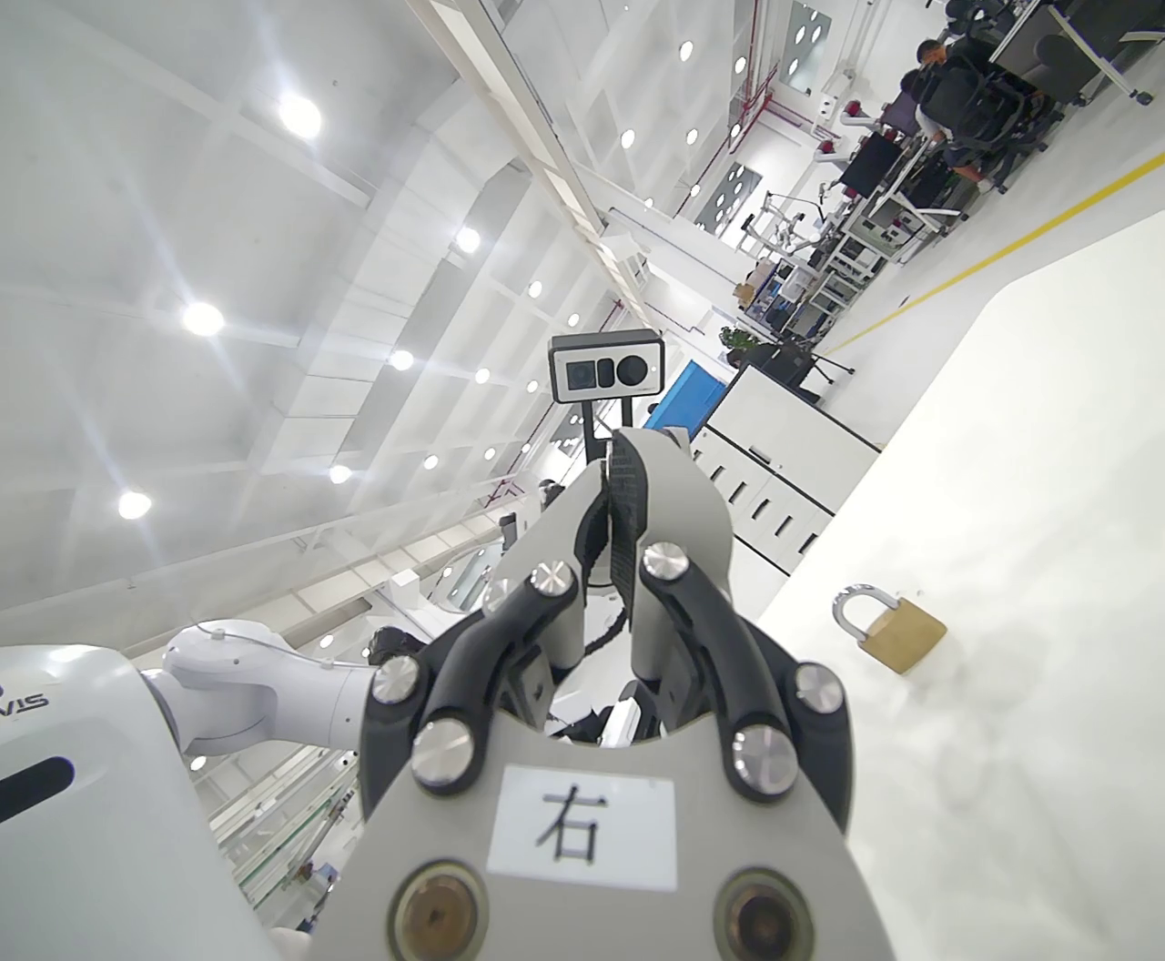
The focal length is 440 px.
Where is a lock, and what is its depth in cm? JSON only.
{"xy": [904, 639], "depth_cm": 27.4}
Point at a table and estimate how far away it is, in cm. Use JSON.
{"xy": [1047, 410], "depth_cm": 29.2}
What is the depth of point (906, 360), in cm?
290.4
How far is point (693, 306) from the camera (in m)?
6.816
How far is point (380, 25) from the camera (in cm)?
282.0
